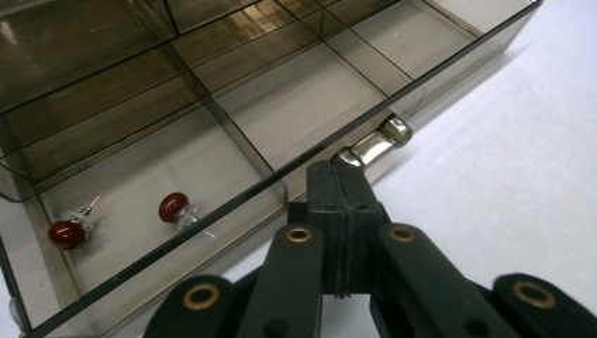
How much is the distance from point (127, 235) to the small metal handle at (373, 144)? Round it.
10 cm
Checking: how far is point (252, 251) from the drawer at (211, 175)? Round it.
4 cm
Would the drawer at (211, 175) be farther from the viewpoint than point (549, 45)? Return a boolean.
False
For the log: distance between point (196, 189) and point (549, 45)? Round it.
20 cm
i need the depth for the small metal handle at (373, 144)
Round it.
11 cm
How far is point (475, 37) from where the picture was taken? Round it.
17 cm
